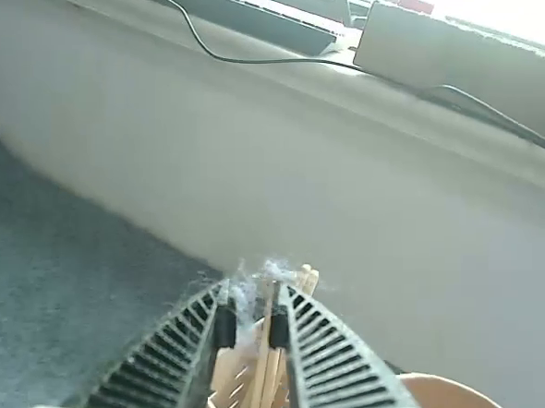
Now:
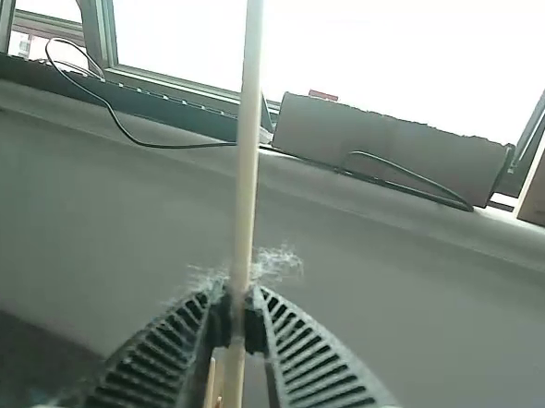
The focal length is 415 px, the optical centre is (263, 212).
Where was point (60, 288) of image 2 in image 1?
[140, 187]
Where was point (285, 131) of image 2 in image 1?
[369, 48]
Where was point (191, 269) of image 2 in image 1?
[260, 181]
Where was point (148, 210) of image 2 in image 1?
[220, 121]
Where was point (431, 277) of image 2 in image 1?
[506, 214]
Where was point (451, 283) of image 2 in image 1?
[525, 222]
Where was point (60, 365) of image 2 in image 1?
[143, 254]
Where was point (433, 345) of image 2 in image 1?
[494, 278]
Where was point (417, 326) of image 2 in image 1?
[481, 258]
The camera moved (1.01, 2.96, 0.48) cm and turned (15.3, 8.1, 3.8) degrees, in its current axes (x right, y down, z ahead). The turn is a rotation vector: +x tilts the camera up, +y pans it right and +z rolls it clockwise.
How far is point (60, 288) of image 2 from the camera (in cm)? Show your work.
Match in image 1: (140, 187)
Lens distortion: small
With the camera's turn undone = (140, 187) rotated by (-15.3, -8.1, -3.8) degrees = (71, 312)
Parallax in y = 312 - 288 = 24 px
Pixels from centre = 312 - 212 = 100 px
Depth = (focal length × move down - pixels from centre × move ahead) / parallax = (415 × 2.96 - 100 × 0.48) / 24 = (1228.4 - 48) / 24 = 1180.4 / 24 = 49.2 cm
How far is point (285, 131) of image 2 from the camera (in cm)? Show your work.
Match in image 1: (369, 48)
Lens distortion: small
With the camera's turn undone = (369, 48) rotated by (-15.3, -8.1, -3.8) degrees = (297, 165)
Parallax in y = 165 - 131 = 34 px
Pixels from centre = 165 - 212 = -47 px
Depth = (focal length × move down - pixels from centre × move ahead) / parallax = (415 × 2.96 - (-47) × 0.48) / 34 = (1228.4 - (-22.56)) / 34 = 1250.96 / 34 = 36.8 cm
